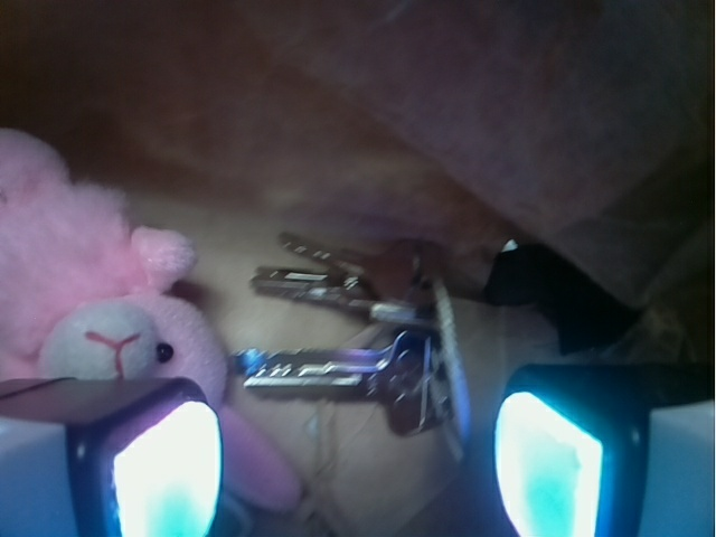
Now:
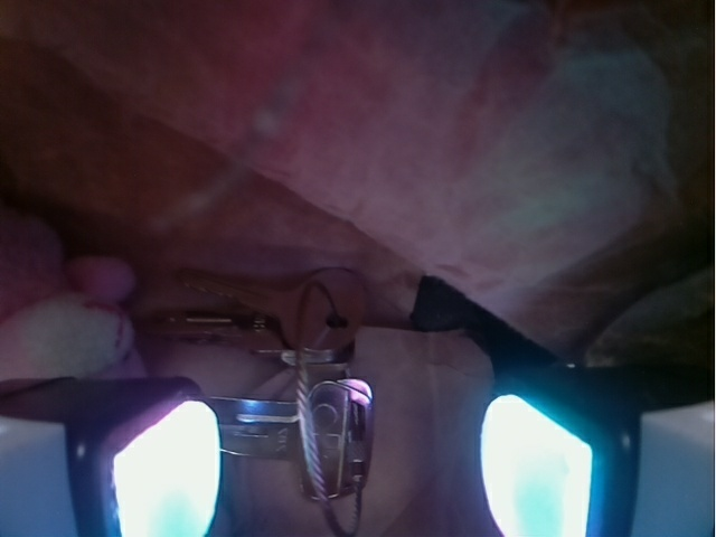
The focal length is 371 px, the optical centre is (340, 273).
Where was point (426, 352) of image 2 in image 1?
[498, 325]
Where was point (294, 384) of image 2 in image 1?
[381, 337]
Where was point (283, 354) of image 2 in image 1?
[373, 306]
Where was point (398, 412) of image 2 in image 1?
[469, 377]
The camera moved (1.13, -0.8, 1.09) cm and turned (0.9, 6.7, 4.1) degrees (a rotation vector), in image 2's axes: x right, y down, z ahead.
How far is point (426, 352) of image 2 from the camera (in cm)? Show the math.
In image 1: (498, 325)
Lens distortion: small
Without the rotation = (498, 325) rotated by (-0.9, -6.7, -4.1) degrees = (453, 319)
Disparity in y = 319 - 352 = -33 px
Pixels from centre = 319 - 273 = 46 px
Depth = (focal length * move down - pixels from centre * move ahead) / disparity = (371 * (-0.8) - 46 * 1.09) / (-33) = (-296.8 - 50.14) / (-33) = -346.94 / (-33) = 10.5 cm
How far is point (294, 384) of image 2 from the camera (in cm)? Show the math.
In image 1: (381, 337)
Lens distortion: small
Without the rotation = (381, 337) rotated by (-0.9, -6.7, -4.1) degrees = (342, 341)
Disparity in x = 342 - 294 = 48 px
Pixels from centre = 342 - 340 = 2 px
Depth = (focal length * move right - pixels from centre * move ahead) / disparity = (371 * 1.13 - 2 * 1.09) / 48 = (419.23 - 2.18) / 48 = 417.05 / 48 = 8.7 cm
